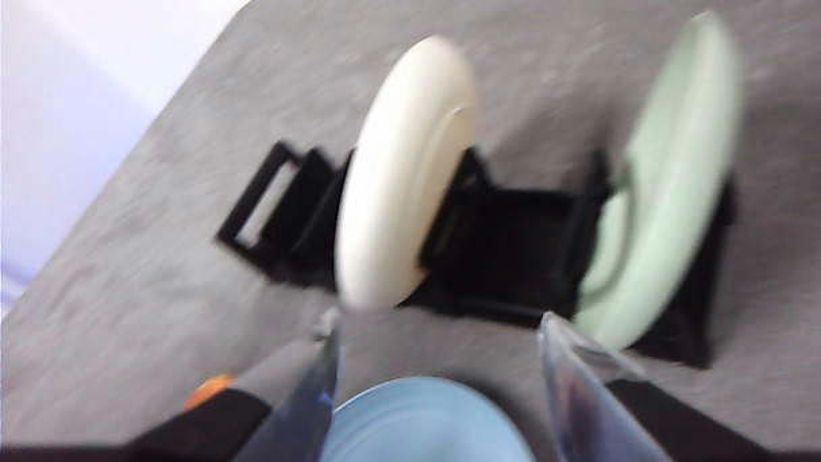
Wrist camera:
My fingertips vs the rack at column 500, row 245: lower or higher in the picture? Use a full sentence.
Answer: The fingertips are lower in the picture.
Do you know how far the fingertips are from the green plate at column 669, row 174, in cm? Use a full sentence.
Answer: The gap between the jaw tips and the green plate at column 669, row 174 is about 14.8 cm.
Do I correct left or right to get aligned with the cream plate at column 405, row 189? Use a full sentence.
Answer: To center on the cream plate at column 405, row 189, the arm must translate left.
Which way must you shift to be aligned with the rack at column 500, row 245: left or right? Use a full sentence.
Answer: Compared with the jaws, the rack at column 500, row 245 is off to the right.
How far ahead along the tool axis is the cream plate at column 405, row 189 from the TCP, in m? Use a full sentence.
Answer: Measured along the approach axis, the fingertips are short of the cream plate at column 405, row 189 by 0.217 m.
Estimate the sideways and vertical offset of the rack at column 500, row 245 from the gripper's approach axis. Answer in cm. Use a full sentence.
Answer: The alignment correction needed for the rack at column 500, row 245 in the gripper's frame is 4.6 cm to the right and 12.4 cm down.
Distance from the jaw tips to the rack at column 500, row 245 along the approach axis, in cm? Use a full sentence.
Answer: To be level with the rack at column 500, row 245, the gripper must still advance 32.4 cm.
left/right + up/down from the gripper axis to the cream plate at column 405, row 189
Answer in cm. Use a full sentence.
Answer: The in-plane displacement from the gripper axis to the cream plate at column 405, row 189 amounts to 2.1 cm to the left and 4.1 cm down.
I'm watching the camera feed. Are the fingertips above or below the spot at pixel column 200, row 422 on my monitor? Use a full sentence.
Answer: The fingertips appear above the spot at pixel column 200, row 422 in the photo.
